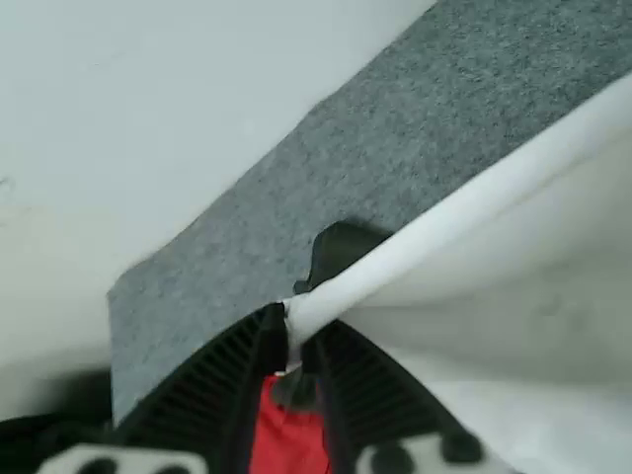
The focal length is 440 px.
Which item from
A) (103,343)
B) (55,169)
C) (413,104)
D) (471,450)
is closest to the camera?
(471,450)

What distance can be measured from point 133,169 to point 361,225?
0.250 meters

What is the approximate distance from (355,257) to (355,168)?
99 millimetres

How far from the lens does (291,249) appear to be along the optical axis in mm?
414

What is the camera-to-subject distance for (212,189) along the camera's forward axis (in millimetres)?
508

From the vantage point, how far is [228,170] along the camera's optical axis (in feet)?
1.616

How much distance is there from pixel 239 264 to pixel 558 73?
1.040 ft

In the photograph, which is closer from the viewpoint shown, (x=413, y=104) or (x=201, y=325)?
(x=413, y=104)

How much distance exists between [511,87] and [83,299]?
22.60 inches

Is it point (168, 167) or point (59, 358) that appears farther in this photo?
point (59, 358)

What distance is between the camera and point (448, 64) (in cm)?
36.9

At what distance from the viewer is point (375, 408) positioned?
9.0cm

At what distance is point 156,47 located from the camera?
36.8 cm

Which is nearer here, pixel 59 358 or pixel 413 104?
pixel 413 104

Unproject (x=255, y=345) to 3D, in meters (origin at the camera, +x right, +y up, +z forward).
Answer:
(-0.015, -0.027, 0.111)

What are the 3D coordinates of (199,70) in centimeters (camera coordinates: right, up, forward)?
(-10.1, 14.8, 39.5)

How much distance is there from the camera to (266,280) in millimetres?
423

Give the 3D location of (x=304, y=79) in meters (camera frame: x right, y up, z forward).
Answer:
(-0.009, 0.153, 0.430)

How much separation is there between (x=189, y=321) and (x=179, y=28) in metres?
0.283

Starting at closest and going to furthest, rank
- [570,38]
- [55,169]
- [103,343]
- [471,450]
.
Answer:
1. [471,450]
2. [570,38]
3. [55,169]
4. [103,343]

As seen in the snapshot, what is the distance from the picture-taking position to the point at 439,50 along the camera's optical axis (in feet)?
1.243

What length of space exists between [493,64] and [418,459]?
1.121 feet

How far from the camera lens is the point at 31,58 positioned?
34.1 cm
